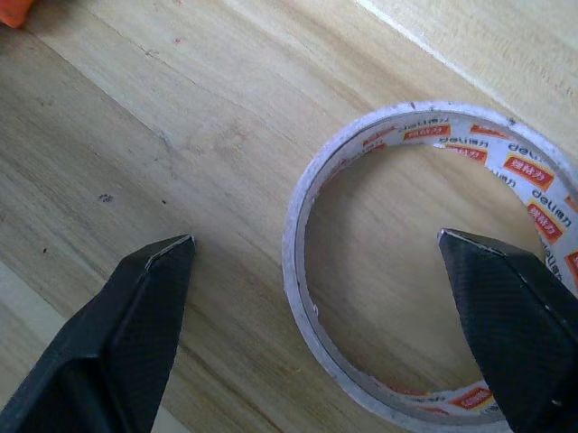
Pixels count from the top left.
Which of the surface at <377, 73> and the surface at <287, 233> is at the front, depth-wise?
Answer:
the surface at <287, 233>
How far off is the surface at <559, 118> from whoever took this picture? In inches, please. Round it.
Answer:
5 inches
Camera-to-surface at <437, 333> range? In inches, please. Round it.
Answer:
4 inches
Give an estimate of the distance between the surface at <437, 333> and the surface at <18, 61>. In inches, please. Round it.
Answer:
6 inches
With the surface at <293, 275> as zero, what's the depth of the surface at <18, 61>? In inches, please. Round it.
Answer:
1 inch
Depth reading at the surface at <237, 198>? In inches, please. Round it.
Answer:
4 inches
